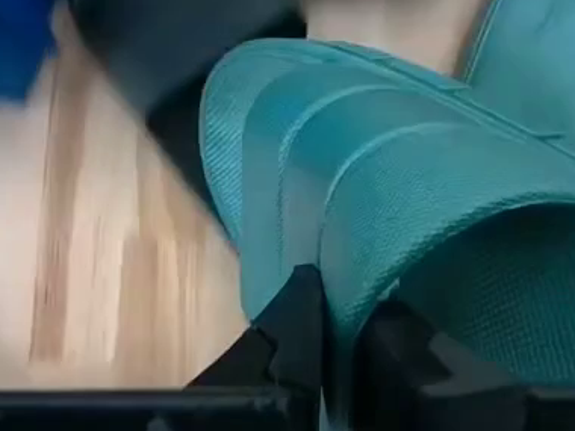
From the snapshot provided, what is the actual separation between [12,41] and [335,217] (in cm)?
20.2

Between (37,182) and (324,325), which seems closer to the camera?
(324,325)

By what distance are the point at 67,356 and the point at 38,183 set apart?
93 millimetres

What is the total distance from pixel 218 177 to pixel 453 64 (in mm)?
181

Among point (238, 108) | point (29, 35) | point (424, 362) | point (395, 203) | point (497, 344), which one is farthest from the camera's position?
point (29, 35)

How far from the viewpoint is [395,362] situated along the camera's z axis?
0.215 ft

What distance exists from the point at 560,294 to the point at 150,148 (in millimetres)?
213

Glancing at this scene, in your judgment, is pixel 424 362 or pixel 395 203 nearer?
pixel 424 362

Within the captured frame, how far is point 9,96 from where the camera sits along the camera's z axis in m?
0.24

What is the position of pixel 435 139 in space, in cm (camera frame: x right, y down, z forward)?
(3.1, -1.6, 10.4)

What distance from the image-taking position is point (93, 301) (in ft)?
0.86

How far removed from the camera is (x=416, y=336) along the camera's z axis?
0.07 m

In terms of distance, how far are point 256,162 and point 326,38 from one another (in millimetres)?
147

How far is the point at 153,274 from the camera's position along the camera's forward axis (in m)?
0.27

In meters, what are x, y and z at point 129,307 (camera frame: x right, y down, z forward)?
(-0.086, 0.050, 0.267)

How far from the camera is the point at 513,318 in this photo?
11.8 centimetres

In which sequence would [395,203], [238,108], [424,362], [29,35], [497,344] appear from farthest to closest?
[29,35] → [238,108] → [497,344] → [395,203] → [424,362]

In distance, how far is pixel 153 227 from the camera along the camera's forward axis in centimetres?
26.7

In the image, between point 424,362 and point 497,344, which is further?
point 497,344

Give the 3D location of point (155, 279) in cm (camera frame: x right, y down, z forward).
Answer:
(-7.3, 3.5, 26.9)

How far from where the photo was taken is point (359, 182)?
102 mm

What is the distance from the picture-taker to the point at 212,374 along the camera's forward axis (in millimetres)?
62

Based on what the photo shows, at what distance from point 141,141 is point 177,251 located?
6.3cm
